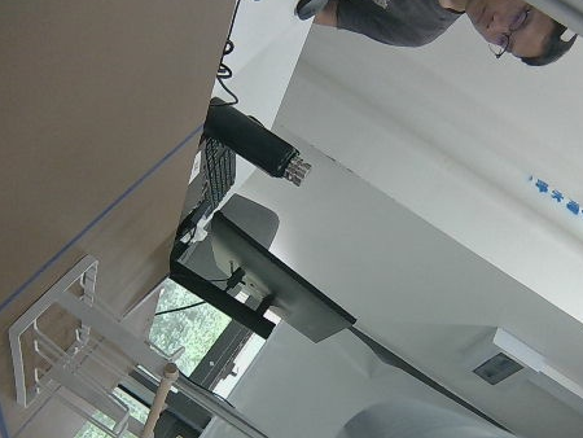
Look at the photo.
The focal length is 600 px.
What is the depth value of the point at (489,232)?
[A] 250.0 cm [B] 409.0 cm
[A]

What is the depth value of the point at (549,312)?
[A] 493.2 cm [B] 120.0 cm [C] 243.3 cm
[C]

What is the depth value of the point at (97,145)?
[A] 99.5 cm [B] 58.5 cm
[B]

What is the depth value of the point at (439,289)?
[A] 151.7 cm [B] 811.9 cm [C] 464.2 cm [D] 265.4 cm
[D]

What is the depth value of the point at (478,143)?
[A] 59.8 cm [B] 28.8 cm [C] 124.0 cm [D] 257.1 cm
[D]

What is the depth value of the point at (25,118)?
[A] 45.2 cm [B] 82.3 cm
[A]

